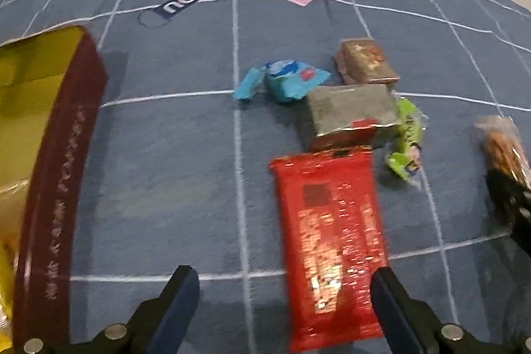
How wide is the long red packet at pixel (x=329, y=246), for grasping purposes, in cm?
Around 5.5 centimeters.

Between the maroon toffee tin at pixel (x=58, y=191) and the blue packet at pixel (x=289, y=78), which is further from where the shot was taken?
The blue packet.

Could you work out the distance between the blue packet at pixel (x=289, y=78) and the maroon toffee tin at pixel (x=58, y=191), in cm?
Around 15.3 centimeters.

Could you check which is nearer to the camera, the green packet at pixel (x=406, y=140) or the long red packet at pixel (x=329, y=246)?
The long red packet.

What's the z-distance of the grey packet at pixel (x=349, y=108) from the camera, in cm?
Around 17.9 centimeters.

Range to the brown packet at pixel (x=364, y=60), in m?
Around 0.206 meters.

